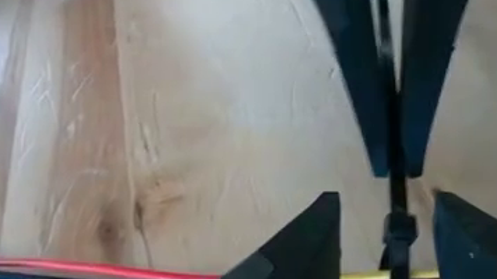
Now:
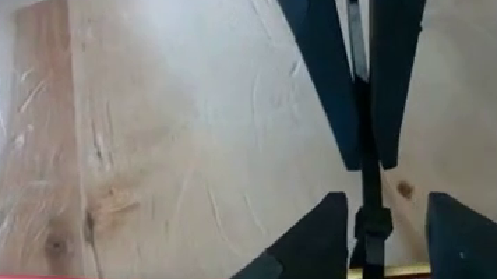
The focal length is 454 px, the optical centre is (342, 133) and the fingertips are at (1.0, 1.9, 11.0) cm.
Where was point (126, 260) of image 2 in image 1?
[173, 248]
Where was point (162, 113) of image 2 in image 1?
[205, 110]
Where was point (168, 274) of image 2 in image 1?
[213, 264]
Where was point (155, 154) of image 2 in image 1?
[199, 149]
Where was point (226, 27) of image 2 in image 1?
[266, 27]
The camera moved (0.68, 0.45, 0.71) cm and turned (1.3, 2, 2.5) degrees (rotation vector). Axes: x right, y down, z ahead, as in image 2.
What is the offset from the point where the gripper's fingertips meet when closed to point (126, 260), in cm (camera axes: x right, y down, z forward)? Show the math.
In image 1: (173, 248)
Lens distortion: small
Corrected for the turn = (173, 248) rotated by (-1.3, -2, -2.5) degrees = (159, 268)
Disparity in x = 159 - 126 = 33 px
Pixels from centre = 159 - 342 = -183 px
Depth = (focal length * move right - pixels from centre * move ahead) / disparity = (454 * 0.68 - (-183) * 0.71) / 33 = (308.72 - (-129.93)) / 33 = 438.65 / 33 = 13.3 cm
Right of the camera = (x - centre x) * depth / focal length = (126 - 342) * 13.3 / 454 = -6.3 cm
Down from the camera = (y - centre y) * depth / focal length = (260 - 133) * 13.3 / 454 = 3.7 cm
Offset = (right, down, depth) - fingertips = (-6.3, 3.7, 13.3) - (1.0, 1.9, 11.0) = (-7.3, 1.8, 2.3) cm
Between the fingers? no
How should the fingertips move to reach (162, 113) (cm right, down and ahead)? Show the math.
In image 1: (205, 110)
Lens distortion: small
Corrected for the turn = (205, 110) rotated by (-1.3, -2, -2.5) degrees = (187, 127)
Disparity in x = 187 - 162 = 25 px
Pixels from centre = 187 - 342 = -155 px
Depth = (focal length * move right - pixels from centre * move ahead) / disparity = (454 * 0.68 - (-155) * 0.71) / 25 = (308.72 - (-110.05)) / 25 = 418.77 / 25 = 16.8 cm
Right of the camera = (x - centre x) * depth / focal length = (162 - 342) * 16.8 / 454 = -6.7 cm
Down from the camera = (y - centre y) * depth / focal length = (113 - 133) * 16.8 / 454 = -0.7 cm
Offset = (right, down, depth) - fingertips = (-6.7, -0.7, 16.8) - (1.0, 1.9, 11.0) = (-7.7, -2.6, 5.8) cm
Between the fingers? no
